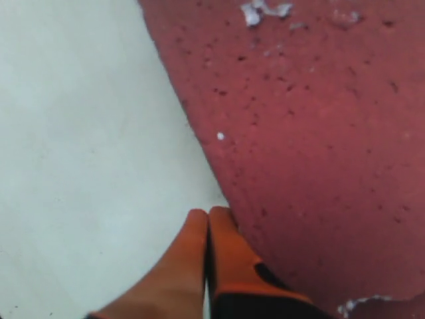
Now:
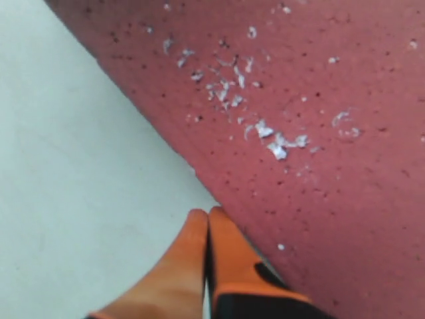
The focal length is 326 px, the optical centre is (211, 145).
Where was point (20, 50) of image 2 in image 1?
out of view
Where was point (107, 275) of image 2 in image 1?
[189, 177]
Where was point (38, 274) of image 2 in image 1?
[116, 164]
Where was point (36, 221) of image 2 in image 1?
[121, 107]
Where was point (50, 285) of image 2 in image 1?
[127, 177]
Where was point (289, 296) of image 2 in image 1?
on the gripper
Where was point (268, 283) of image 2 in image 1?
on the gripper
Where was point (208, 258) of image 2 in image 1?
on the gripper
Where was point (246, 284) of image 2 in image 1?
on the gripper
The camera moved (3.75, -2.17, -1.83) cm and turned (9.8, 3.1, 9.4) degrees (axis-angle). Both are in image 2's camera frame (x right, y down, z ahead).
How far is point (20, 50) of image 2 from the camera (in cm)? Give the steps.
In image 1: out of view, so can't triangulate
Depth ≈ 15.6 cm
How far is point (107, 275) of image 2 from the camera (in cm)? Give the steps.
In image 1: (189, 177)
Lens distortion: small
Without the rotation = (189, 177) rotated by (-9.8, -3.1, -9.4) degrees = (181, 240)
Parallax in x = 181 − 107 = 74 px
Pixels from centre = 181 − 211 = -30 px
Depth = (focal length × move right − pixels from centre × move ahead) ÷ parallax = (326 × 3.75 − (-30) × (-1.83)) ÷ 74 = (1222.5 − 54.9) ÷ 74 = 1167.6 ÷ 74 = 15.8 cm
